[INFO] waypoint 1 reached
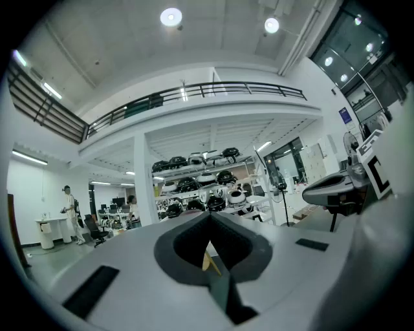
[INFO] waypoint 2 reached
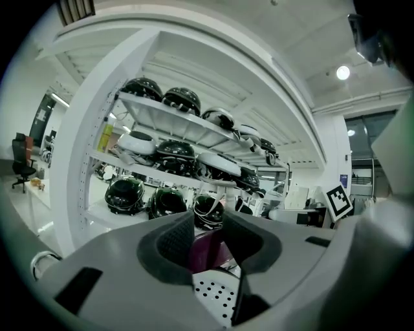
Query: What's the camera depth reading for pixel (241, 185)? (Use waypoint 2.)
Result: 3 feet
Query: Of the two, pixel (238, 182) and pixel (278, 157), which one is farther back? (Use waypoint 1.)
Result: pixel (278, 157)
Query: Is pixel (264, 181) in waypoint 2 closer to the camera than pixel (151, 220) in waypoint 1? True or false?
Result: false
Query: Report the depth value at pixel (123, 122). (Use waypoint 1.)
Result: 5 feet
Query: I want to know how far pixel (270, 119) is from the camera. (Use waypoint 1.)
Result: 8 feet
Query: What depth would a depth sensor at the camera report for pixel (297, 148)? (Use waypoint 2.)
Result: 7 feet
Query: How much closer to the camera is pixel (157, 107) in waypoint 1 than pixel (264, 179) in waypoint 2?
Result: 11 feet
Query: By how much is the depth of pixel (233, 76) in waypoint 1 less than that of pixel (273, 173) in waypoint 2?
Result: 8 feet
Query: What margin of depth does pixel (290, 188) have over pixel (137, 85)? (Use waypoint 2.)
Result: 9 feet
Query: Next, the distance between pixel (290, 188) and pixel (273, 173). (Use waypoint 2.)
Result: 5 feet
